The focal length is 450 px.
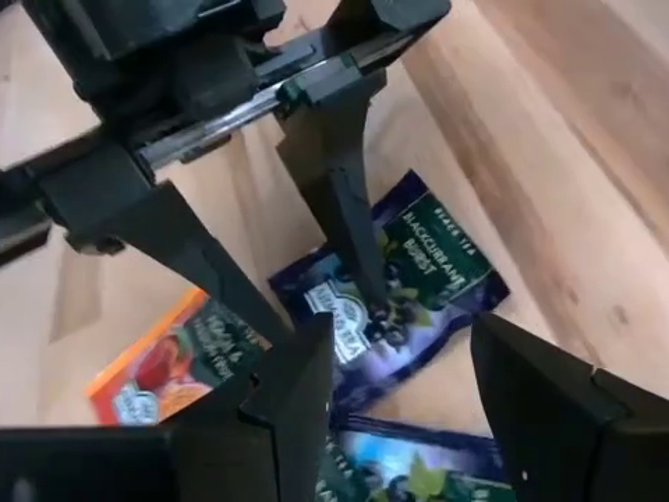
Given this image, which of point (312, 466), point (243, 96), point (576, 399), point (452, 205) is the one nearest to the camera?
point (576, 399)

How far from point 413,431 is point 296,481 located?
0.276ft

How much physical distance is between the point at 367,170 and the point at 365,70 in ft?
0.168

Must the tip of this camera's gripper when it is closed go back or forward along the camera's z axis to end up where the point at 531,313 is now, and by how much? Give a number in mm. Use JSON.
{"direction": "forward", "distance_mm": 40}

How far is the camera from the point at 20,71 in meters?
0.362

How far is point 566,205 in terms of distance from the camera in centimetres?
15.7

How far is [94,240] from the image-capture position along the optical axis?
12.9 centimetres

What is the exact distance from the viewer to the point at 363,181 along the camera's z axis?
0.163m

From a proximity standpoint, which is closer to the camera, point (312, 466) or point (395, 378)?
point (312, 466)

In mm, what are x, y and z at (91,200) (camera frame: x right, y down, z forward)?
(-66, -14, 127)

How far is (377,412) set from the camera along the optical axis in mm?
155

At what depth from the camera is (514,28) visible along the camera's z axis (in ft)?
0.649

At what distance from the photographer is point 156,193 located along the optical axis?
131mm

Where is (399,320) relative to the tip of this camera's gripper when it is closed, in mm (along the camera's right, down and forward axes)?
(5, 6, 55)

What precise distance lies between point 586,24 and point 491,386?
0.174 metres

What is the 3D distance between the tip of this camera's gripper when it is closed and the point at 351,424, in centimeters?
6.3

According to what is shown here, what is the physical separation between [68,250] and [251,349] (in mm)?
139

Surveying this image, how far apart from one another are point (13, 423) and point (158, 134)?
6.69 inches

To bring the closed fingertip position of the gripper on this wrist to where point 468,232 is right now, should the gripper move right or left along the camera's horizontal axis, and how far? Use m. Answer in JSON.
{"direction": "right", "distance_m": 0.032}

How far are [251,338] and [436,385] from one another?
0.247 ft

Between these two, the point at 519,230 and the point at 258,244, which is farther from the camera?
the point at 258,244

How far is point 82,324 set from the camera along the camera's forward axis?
0.228 meters

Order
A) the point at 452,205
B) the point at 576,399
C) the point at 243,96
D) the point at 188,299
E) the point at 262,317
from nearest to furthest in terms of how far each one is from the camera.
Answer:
the point at 576,399
the point at 243,96
the point at 262,317
the point at 452,205
the point at 188,299

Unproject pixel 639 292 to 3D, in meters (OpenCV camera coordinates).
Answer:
(0.098, 0.013, 0.137)

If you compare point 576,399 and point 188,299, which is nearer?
point 576,399

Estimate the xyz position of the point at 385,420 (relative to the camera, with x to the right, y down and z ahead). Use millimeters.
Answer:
(18, 57, 152)

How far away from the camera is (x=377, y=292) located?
169 millimetres
